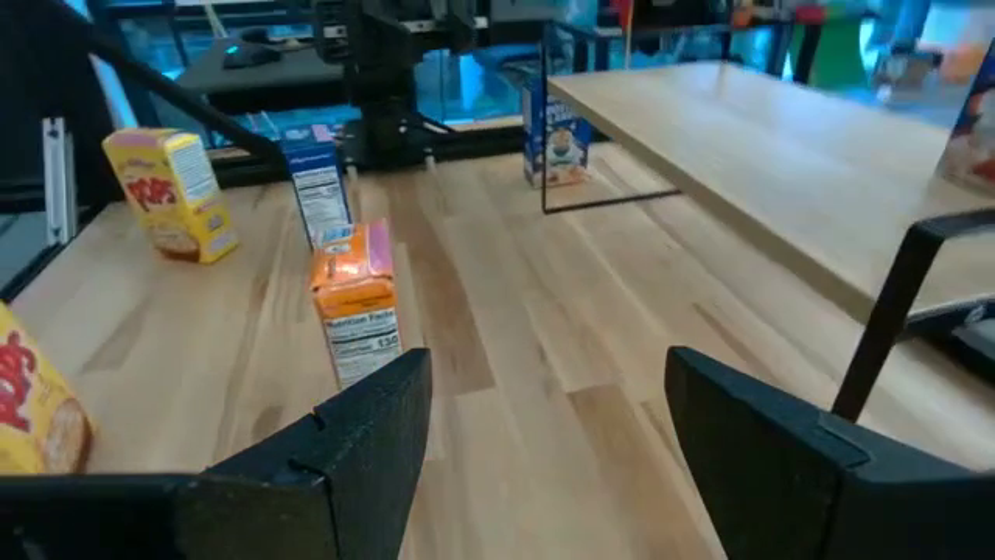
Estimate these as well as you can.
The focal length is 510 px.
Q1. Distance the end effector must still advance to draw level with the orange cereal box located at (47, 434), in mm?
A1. Around 131 mm.

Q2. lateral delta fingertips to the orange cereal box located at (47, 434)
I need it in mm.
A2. Left: 264 mm.

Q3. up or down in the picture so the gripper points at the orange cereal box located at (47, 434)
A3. Down.

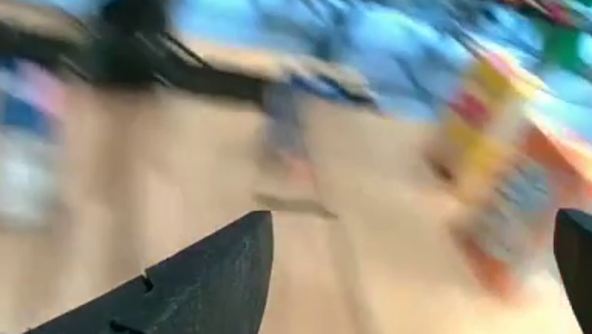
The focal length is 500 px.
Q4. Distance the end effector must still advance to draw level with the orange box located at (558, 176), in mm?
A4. Around 212 mm.

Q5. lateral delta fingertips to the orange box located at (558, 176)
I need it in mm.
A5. Right: 116 mm.

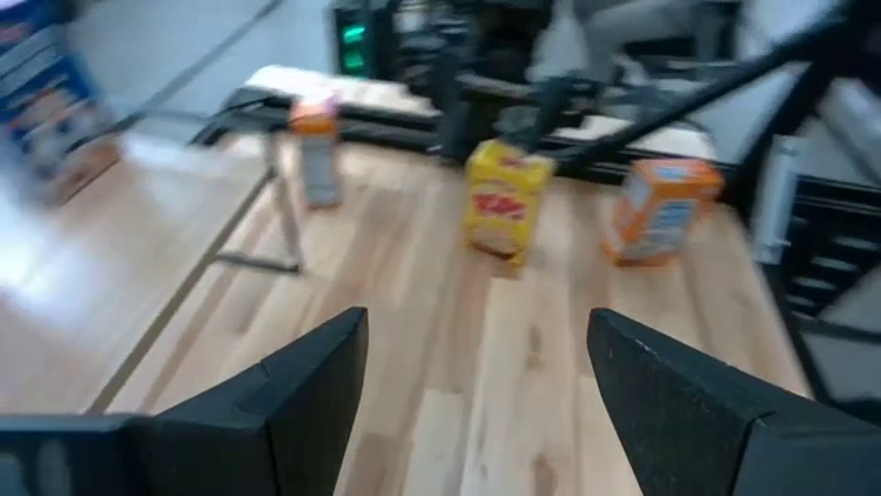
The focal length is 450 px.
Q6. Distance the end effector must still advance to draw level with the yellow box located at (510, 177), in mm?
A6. Around 337 mm.

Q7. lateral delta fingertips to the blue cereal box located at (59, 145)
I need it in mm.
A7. Left: 281 mm.

